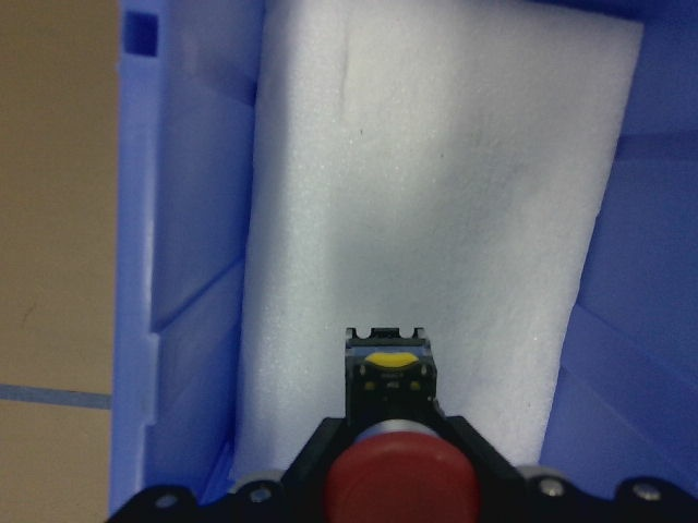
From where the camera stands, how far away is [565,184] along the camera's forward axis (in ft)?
0.792

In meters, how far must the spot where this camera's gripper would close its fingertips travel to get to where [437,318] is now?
0.104

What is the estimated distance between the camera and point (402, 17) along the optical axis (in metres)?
0.228

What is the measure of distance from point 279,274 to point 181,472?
97mm

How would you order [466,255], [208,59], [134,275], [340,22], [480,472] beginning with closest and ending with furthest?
[480,472]
[134,275]
[208,59]
[340,22]
[466,255]

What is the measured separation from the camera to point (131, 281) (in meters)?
0.142

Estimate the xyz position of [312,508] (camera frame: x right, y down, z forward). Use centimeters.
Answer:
(-0.9, 5.5, 11.3)

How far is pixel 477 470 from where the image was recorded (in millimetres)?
122

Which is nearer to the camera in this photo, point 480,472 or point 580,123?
point 480,472

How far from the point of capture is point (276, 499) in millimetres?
113

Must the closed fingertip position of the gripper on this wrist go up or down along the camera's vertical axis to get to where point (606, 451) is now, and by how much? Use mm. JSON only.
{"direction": "down", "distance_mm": 24}

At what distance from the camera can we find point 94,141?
0.267m

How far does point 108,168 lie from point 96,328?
91 millimetres

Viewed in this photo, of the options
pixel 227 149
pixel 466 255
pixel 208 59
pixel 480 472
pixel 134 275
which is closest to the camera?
pixel 480 472

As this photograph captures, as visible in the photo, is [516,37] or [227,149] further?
[516,37]

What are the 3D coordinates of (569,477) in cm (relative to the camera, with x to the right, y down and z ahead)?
(10.6, 10.4, 24.5)

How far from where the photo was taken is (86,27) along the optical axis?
0.838 ft

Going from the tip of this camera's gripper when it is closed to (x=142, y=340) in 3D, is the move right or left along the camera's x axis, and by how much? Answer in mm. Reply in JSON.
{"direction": "left", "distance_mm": 73}

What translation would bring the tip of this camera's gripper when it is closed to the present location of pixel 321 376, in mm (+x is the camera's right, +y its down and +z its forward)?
(-28, 1, 100)

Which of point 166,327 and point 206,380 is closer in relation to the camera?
point 166,327

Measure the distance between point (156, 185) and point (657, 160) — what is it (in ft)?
0.639

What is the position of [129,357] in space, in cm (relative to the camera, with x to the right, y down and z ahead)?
(-6.5, 2.8, 14.8)

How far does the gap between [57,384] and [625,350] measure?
30.1cm

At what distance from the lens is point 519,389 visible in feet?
0.866

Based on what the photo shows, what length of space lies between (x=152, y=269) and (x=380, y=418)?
0.251ft

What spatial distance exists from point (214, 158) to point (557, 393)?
206 mm

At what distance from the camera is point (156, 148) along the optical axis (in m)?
0.136
